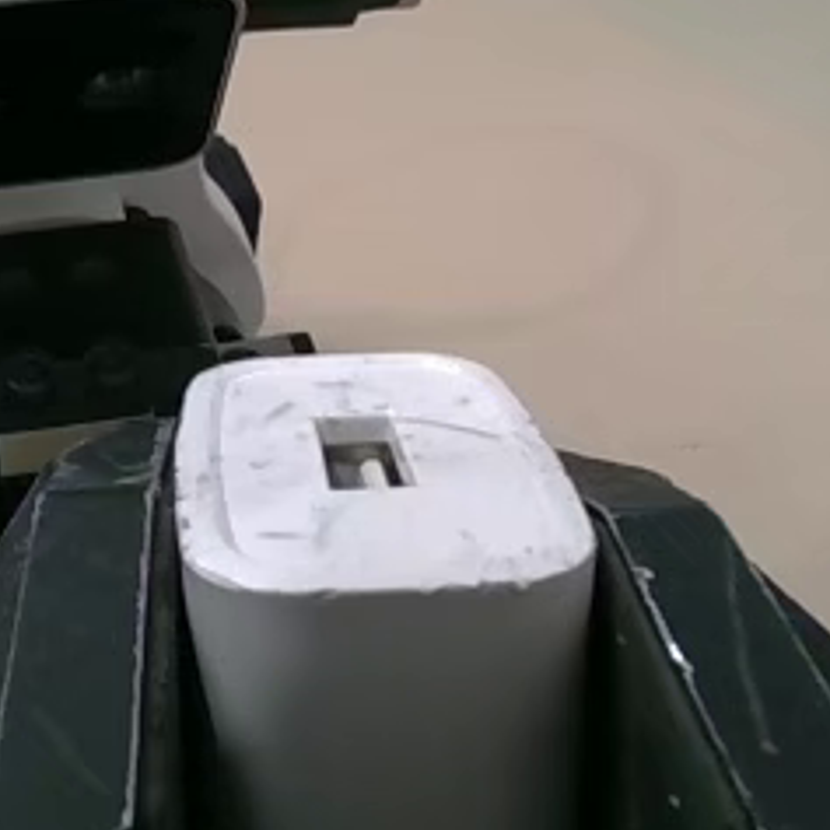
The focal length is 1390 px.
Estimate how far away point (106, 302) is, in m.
0.168
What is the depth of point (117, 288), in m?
0.171
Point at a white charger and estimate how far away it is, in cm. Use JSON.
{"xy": [386, 541], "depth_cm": 7.1}
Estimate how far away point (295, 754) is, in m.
0.070
